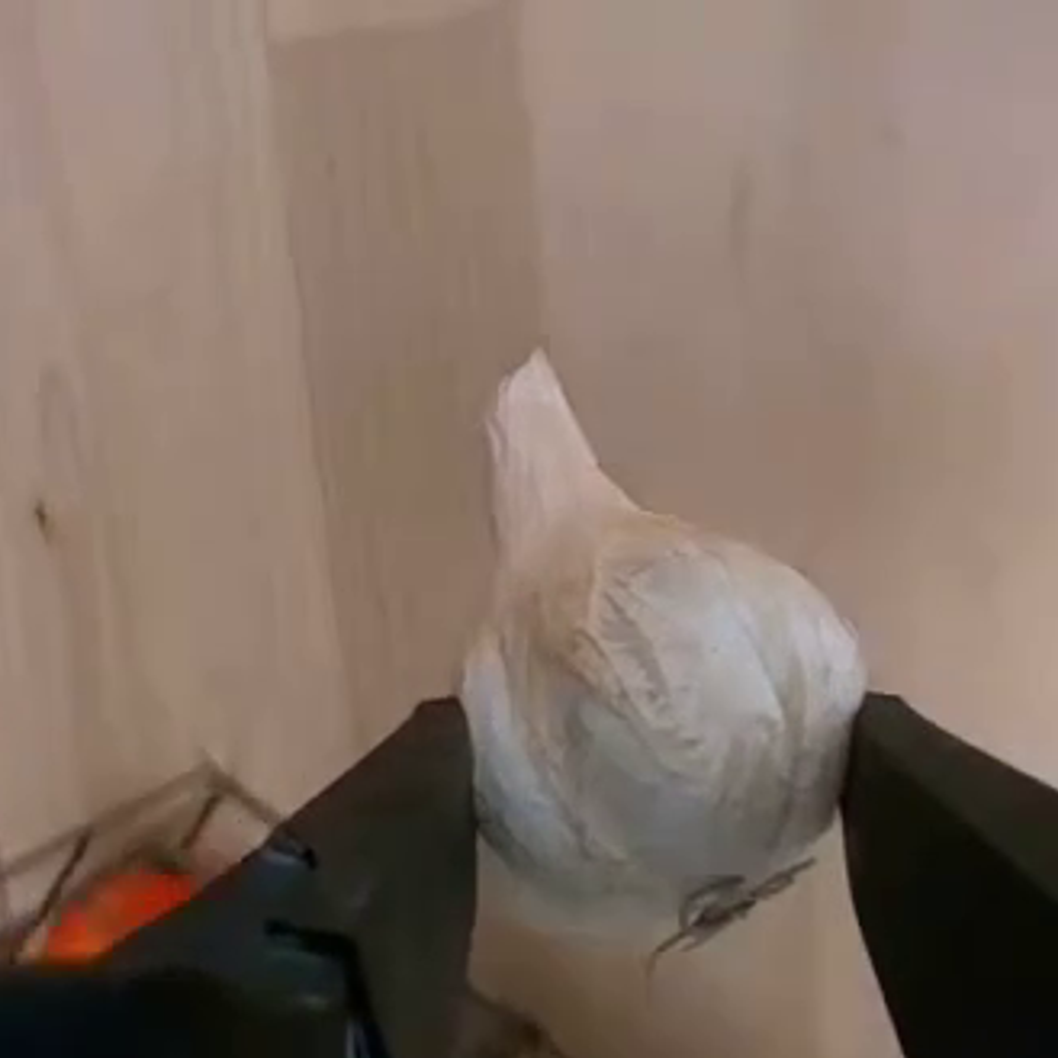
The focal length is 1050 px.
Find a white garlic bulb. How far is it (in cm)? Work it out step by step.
Pixel: (664, 689)
Edge pixels: (480, 627), (863, 669)
Apparent size = √((863 − 480)² + (669 − 627)²) = 385 px
Actual size ≈ 3.9 cm
Distance from the camera = focal length × actual size / apparent size = 1050 × 3.9 / 385 = 10.6 cm
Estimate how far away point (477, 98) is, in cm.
17.9
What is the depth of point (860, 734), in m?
0.098
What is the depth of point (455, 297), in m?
0.189
